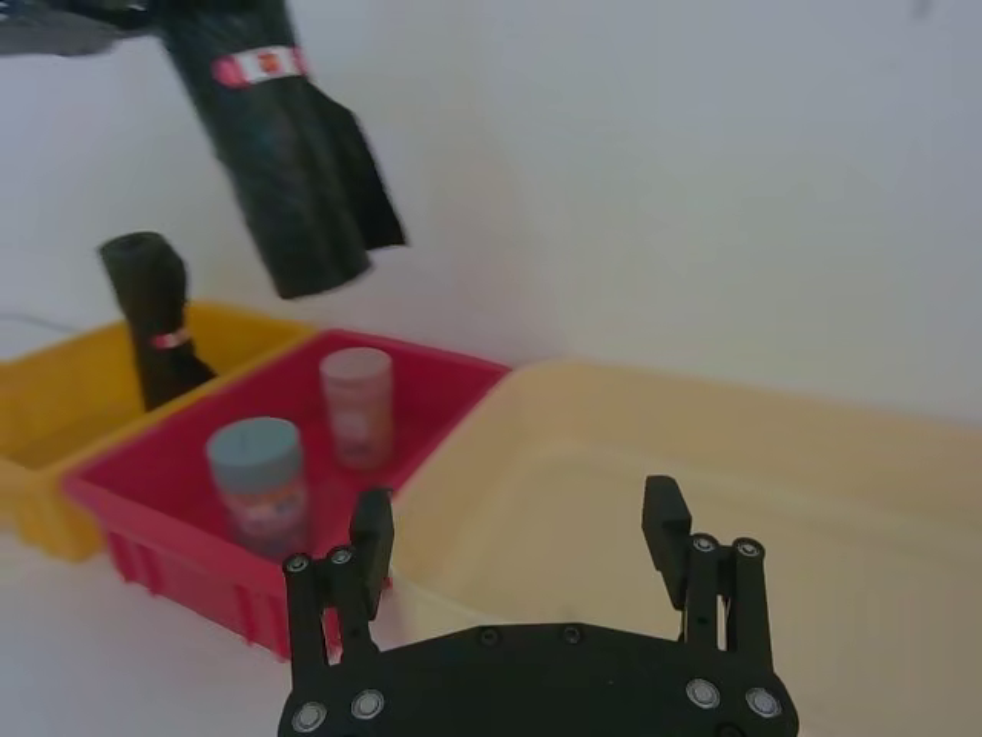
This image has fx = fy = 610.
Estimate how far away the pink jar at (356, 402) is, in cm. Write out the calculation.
Actual size ≈ 9.0 cm
Edges: (356, 347), (356, 469)
Size in the image = 469 − 347 = 122 px
Depth = focal length × actual size ÷ size in the image = 610 × 9.0 ÷ 122 = 45.0 cm
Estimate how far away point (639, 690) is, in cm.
10.3
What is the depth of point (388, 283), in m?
0.503
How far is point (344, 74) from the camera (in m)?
0.438
